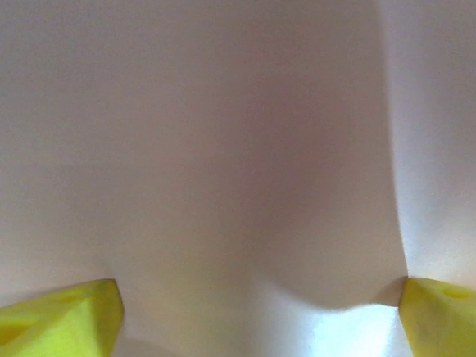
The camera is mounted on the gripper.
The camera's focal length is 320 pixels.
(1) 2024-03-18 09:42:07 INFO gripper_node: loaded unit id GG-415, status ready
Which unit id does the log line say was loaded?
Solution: The log line says unit id GG-415 was loaded.
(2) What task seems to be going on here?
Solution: The task isn't clear, as the view is mostly filled by a blurry, plain pale surface.
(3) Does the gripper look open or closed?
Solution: The gripper looks open, with its two fingers spread wide apart.
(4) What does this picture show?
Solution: It is a blurry close-up of a smooth, pale pinkish-grey surface with soft shadows and a bright patch near the bottom, with a yellow gripper finger in each lower corner.
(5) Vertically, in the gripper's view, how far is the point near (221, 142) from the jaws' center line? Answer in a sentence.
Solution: In the gripper's frame, the point near (221, 142) sits relative to its pointing line, up or down, at 4.5 cm up.
